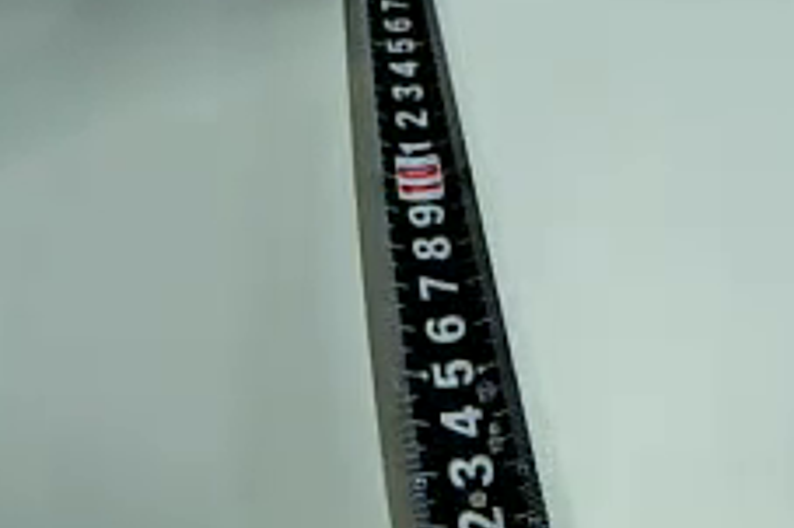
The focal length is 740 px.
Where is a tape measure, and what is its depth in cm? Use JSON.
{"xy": [452, 424], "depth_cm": 13.6}
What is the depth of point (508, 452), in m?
0.133
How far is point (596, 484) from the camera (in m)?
0.142
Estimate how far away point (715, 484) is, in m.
0.142
